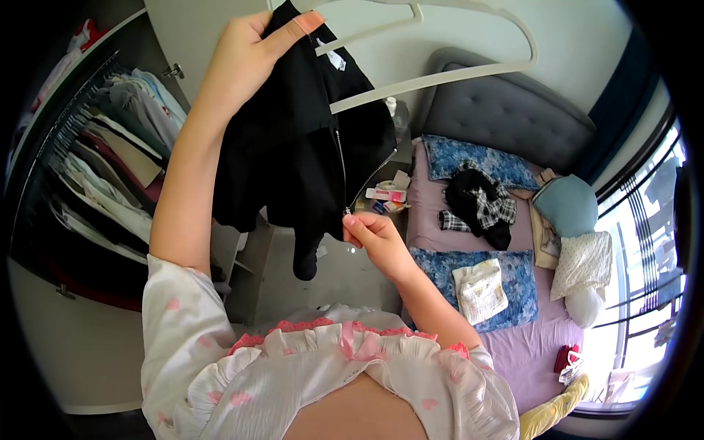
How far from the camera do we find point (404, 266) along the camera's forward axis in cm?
29.9

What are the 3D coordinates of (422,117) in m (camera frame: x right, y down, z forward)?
(0.456, -0.611, 1.227)

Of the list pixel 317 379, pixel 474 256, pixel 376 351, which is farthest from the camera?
pixel 474 256

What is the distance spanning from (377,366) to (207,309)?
20.5 centimetres

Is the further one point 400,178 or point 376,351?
point 400,178

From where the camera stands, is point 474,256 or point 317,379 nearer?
point 317,379

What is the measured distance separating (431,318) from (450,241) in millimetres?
855

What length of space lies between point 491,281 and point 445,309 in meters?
0.689

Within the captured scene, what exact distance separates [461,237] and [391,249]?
3.137ft

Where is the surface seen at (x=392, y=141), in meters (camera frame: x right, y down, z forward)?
(0.060, -0.104, 0.288)

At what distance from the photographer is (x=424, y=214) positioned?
113.7 centimetres

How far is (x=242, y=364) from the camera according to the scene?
0.175 metres

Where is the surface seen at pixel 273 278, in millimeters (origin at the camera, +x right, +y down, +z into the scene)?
(-513, 417, 1469)

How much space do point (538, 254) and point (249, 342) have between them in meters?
1.468

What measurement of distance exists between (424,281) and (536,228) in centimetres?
127.6

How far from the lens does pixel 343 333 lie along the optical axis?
249 mm

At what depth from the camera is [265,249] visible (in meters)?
1.462

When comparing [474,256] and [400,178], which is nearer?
[474,256]

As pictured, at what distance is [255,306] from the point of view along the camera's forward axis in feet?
4.199

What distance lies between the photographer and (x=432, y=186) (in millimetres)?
1187

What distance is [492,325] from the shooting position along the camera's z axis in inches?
31.28

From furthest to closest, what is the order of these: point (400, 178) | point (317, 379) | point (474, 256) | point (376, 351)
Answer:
point (400, 178) → point (474, 256) → point (376, 351) → point (317, 379)

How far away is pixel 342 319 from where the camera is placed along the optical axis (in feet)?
1.124
